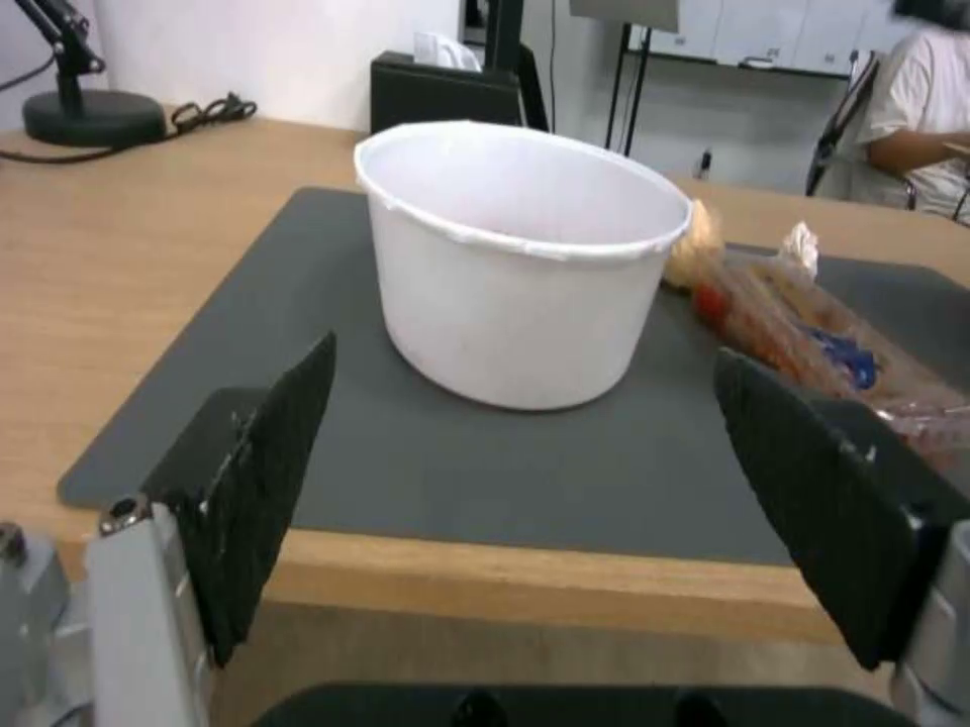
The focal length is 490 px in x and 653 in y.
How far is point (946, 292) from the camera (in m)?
0.574
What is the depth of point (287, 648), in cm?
102.9
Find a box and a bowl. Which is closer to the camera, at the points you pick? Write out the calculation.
Box: at (818, 348), depth ≈ 34.3 cm
Bowl: at (520, 262), depth ≈ 26.9 cm
Compare the depths: 26.9 < 34.3
Closer: bowl
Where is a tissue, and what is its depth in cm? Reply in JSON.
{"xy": [798, 245], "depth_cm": 50.6}
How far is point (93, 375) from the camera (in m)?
0.304
